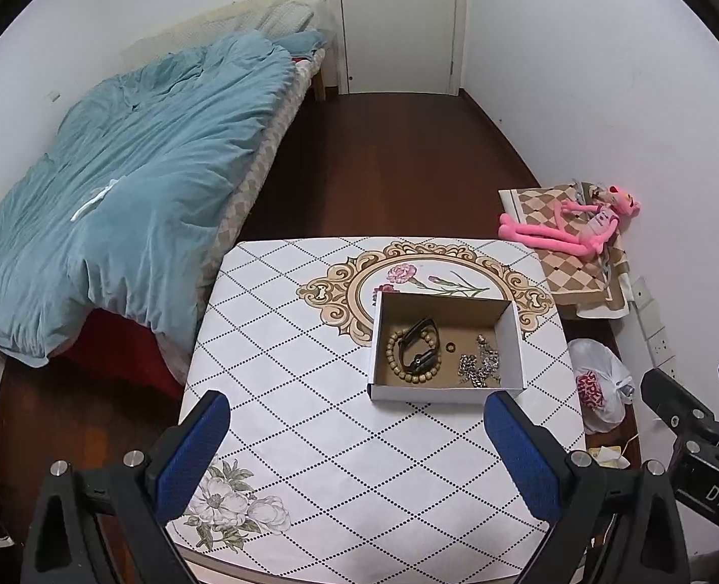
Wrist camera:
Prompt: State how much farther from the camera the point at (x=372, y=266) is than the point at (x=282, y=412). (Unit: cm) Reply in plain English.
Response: Roughly 12.7cm.

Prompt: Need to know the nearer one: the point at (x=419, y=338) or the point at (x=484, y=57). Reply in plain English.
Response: The point at (x=419, y=338) is the nearer one.

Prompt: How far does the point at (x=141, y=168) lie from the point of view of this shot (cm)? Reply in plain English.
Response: It's about 44.3cm away.

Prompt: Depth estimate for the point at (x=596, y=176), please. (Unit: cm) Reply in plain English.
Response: Maybe 79.2cm.

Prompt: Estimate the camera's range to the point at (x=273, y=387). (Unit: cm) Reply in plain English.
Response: About 38.7cm.

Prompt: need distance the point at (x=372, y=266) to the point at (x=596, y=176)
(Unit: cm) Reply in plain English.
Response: 93.4cm

